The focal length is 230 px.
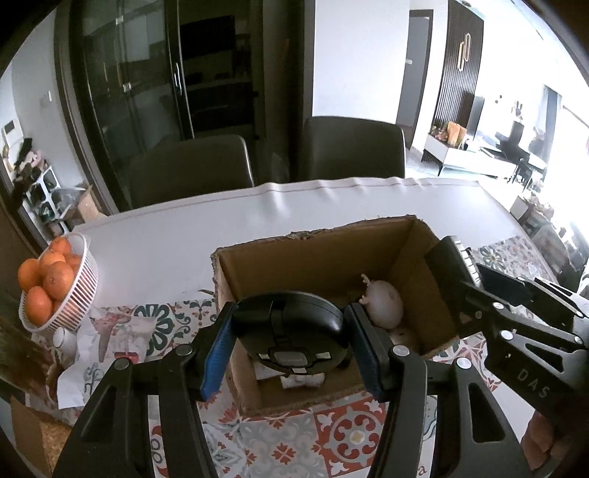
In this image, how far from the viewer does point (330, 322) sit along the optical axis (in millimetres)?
98

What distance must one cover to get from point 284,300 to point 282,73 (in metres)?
1.50

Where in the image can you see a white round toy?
[385,303]

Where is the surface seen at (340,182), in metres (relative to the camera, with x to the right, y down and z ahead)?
(0.125, -0.173, 0.556)

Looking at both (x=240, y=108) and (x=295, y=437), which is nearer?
(x=295, y=437)

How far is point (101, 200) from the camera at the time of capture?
119.6 cm

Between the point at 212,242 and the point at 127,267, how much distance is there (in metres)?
0.20

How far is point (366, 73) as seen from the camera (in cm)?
97.5

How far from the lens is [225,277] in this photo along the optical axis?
0.23 m

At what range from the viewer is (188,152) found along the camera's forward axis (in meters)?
0.51

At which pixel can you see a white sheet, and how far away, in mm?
(221,228), 445 mm

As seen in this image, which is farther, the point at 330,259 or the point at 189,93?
the point at 189,93

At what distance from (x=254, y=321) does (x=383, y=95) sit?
5.045ft

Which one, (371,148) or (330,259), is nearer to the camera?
(330,259)

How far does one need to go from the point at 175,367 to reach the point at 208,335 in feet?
0.08

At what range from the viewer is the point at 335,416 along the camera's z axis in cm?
22.5

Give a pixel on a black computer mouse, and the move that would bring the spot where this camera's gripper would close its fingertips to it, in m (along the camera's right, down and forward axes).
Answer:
[291, 324], offset (0.000, -0.002, -0.035)

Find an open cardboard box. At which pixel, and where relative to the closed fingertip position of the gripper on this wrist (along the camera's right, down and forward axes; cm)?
(320, 254), offset (3.1, -3.0, 10.9)

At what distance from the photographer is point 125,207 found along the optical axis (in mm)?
1436

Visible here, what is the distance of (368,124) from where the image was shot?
65.6 centimetres

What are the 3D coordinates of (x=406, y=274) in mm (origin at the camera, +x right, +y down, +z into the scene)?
(156, 33, 280)
